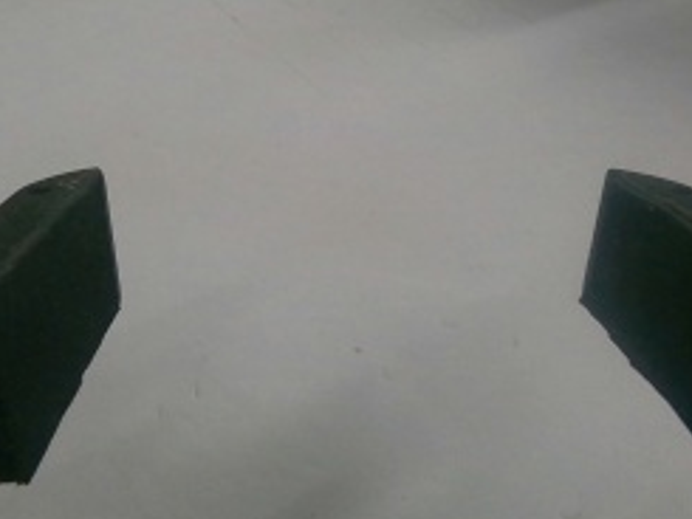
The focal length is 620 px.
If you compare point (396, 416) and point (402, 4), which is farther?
point (402, 4)

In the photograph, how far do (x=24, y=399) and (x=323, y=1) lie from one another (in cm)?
25.9

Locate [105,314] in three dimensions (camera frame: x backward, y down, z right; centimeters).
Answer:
(-10.1, 0.9, -4.0)

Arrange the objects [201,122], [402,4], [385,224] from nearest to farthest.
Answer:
[385,224]
[201,122]
[402,4]

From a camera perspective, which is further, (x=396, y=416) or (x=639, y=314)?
(x=396, y=416)

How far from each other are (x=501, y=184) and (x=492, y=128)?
3.2 cm

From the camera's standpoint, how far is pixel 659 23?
0.994 feet

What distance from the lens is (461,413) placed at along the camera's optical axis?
0.503ft

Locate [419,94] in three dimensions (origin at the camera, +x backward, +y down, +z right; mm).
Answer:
(-244, -66, 29)

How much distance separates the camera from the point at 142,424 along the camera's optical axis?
143 millimetres

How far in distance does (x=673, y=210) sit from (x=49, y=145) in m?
0.192

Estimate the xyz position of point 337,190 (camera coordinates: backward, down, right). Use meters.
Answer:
(-0.203, -0.023, -0.003)

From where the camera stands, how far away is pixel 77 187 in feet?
0.303

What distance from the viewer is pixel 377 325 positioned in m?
0.168

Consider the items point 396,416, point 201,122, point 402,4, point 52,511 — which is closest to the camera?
point 52,511

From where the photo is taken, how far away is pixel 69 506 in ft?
0.425

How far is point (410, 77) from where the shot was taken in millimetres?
252

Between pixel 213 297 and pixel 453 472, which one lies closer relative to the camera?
pixel 453 472

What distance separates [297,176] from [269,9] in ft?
0.385

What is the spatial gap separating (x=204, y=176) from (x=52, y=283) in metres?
0.125

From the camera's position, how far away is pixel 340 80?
24.7cm

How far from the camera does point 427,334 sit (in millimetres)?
168

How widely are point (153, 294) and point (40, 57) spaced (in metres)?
0.135
